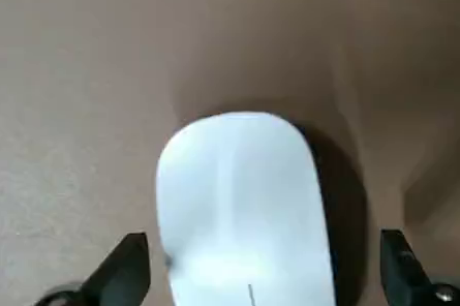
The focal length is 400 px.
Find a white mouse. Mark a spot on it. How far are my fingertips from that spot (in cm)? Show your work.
Where the fingertips would meet: pixel (267, 236), depth ≈ 15.6 cm
White mouse: pixel (241, 218), depth ≈ 13.7 cm
Ahead = object depth - fingertip depth = 13.7 - 15.6 = -1.9 cm
Right of the fingertips ≈ -0.8 cm
Down from the fingertips ≈ -1.3 cm
Total distance = √(ahead² + right² + down²) = √((-1.9)² + (-0.8)² + (-1.3)²) = 2.4 cm
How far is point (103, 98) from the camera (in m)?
0.15
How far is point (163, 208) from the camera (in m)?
0.14
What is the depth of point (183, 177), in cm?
13.6
